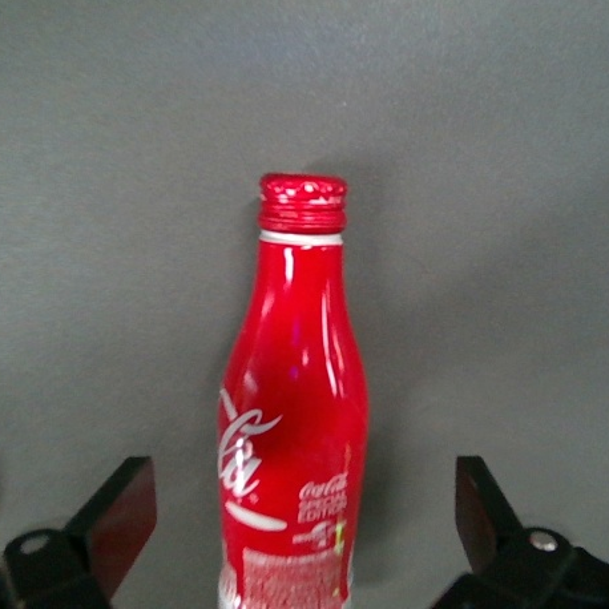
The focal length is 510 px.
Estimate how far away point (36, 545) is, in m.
0.096
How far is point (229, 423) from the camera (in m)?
0.163
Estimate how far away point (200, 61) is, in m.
0.173
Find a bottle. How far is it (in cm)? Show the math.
Location: (294, 388)
Opposite edges: (221, 390), (366, 390)
Span in the image = 366 - 221 = 145 px
Actual span ≈ 4.8 cm
Distance from the camera = focal length · actual span / span in the image = 510 · 4.8 / 145 = 16.9 cm
